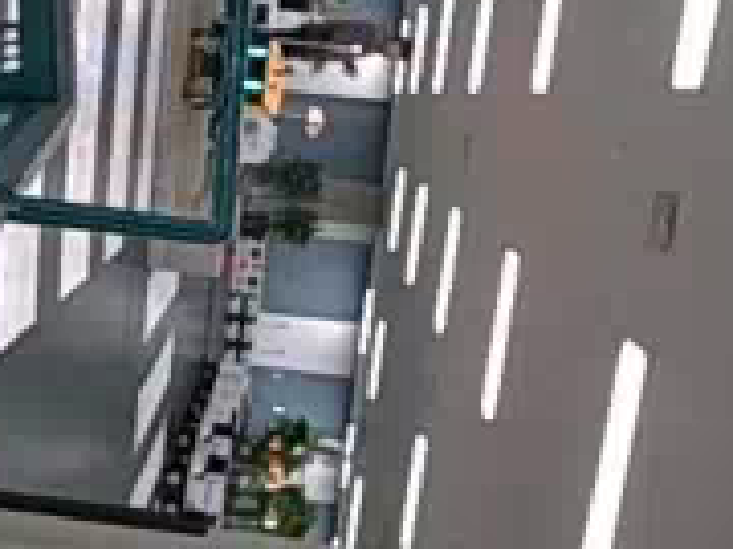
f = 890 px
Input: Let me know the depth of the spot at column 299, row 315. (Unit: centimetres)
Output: about 1164.3 cm
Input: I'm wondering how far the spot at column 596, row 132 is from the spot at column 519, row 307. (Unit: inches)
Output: about 62.6 in
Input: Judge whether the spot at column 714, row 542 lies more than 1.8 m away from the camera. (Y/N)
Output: Y
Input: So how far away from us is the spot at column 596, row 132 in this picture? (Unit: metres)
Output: about 5.237 m
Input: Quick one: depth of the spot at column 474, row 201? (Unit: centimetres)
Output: about 811.7 cm
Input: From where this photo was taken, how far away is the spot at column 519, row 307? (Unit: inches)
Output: about 253.3 in
